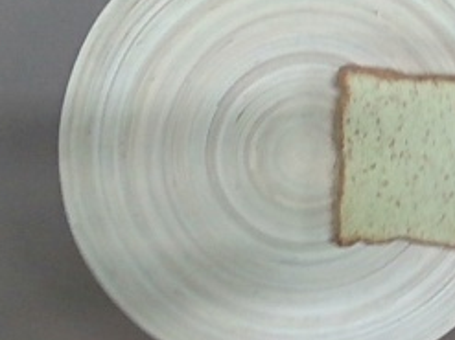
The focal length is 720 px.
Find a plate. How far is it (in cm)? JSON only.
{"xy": [223, 162], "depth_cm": 46.0}
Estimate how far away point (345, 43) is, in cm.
44.5
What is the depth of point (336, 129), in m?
0.469
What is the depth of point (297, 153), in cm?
46.7
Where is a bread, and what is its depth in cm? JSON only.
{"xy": [452, 158], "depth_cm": 44.3}
